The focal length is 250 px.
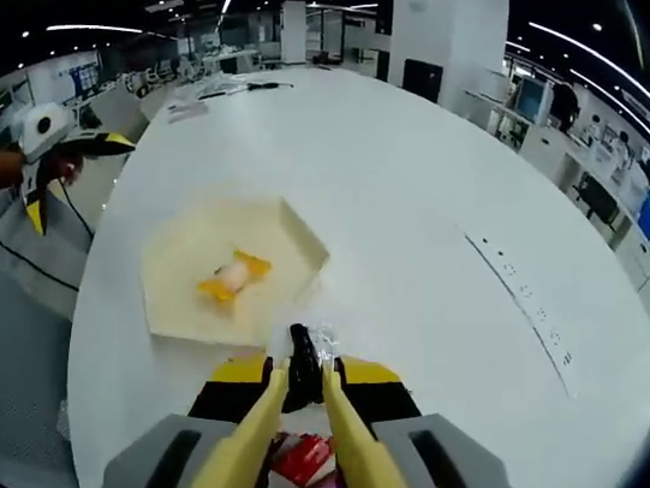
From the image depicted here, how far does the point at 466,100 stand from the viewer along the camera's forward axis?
2.20 m

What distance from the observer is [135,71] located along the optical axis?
396.3 cm

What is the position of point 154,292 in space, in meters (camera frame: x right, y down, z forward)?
(-0.181, 0.052, 0.224)

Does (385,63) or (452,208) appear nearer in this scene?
(452,208)

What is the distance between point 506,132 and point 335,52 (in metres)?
4.81

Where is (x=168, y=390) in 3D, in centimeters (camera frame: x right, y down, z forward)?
(-14.3, 13.7, 17.5)

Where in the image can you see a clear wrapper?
(326, 343)

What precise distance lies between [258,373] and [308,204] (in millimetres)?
303

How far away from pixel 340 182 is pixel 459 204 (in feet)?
0.71

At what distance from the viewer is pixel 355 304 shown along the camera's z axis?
0.853ft

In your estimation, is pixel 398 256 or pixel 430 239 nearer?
pixel 398 256

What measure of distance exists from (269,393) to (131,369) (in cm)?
21.9

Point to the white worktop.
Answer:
(430, 186)

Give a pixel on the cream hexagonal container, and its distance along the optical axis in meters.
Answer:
[172,283], 0.252 meters

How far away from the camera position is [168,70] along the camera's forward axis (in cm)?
446.6

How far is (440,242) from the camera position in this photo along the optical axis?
33.4cm

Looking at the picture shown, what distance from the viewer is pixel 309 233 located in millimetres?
285

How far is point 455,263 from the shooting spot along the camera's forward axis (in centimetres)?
30.8

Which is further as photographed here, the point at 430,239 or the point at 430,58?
the point at 430,58

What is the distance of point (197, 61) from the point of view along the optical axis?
4.29 m
